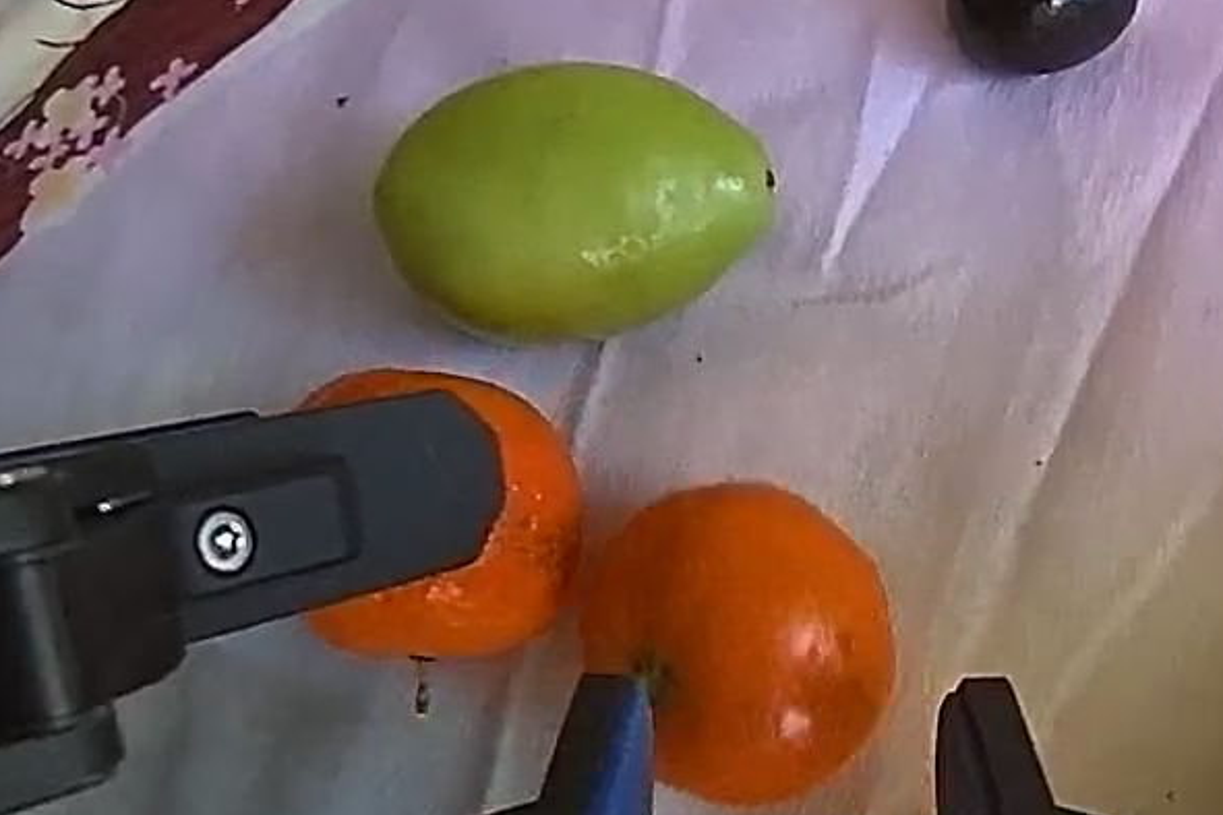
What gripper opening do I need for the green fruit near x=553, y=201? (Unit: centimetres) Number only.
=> 3.6
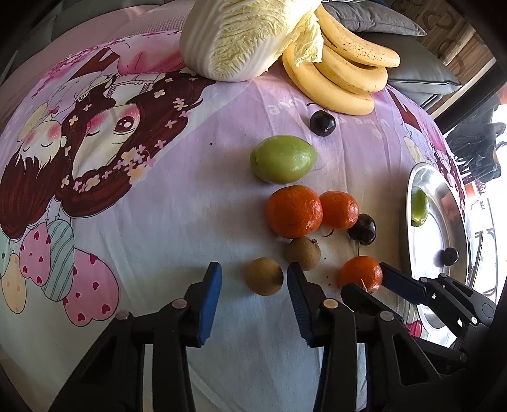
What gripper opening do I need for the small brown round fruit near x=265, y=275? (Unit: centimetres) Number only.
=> 2.5
